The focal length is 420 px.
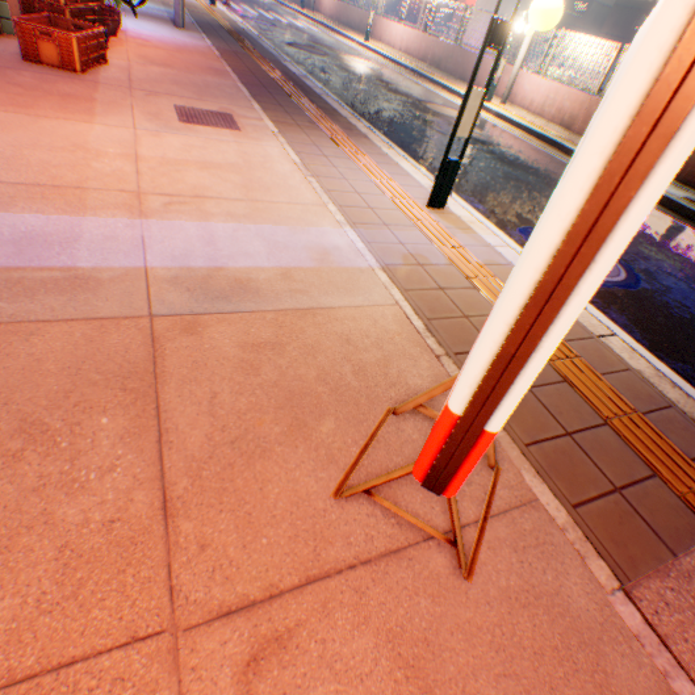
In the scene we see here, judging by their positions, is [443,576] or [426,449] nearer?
[426,449]

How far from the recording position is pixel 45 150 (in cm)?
345

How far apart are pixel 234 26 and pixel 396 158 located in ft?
33.6

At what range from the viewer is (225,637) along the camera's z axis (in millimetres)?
1287

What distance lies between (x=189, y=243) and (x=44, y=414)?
151 centimetres

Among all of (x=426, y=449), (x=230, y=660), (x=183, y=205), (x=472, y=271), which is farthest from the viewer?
(x=472, y=271)

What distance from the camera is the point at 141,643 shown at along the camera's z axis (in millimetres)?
1243

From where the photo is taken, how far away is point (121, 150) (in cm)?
378

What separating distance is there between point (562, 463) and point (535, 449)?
145 mm

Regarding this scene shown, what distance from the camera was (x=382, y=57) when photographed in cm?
1734

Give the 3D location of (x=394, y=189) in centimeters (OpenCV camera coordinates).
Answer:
(54, -176, 462)

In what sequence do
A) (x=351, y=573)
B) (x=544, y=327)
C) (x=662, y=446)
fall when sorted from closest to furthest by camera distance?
(x=544, y=327), (x=351, y=573), (x=662, y=446)

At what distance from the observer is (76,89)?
15.5ft

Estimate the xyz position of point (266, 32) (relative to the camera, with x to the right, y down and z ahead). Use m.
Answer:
(-2.86, -11.28, 14.92)

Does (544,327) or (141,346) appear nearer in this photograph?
(544,327)

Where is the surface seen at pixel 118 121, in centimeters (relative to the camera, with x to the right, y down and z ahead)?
(-228, -227, 430)

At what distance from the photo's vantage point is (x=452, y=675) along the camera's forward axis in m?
1.32

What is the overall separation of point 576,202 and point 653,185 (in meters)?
0.11

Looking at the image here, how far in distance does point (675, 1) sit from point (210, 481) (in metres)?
1.76

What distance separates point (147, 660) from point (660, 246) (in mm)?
7617

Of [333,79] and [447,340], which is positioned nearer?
[447,340]

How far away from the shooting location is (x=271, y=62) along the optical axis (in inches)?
358

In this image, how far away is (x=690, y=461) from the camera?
227cm
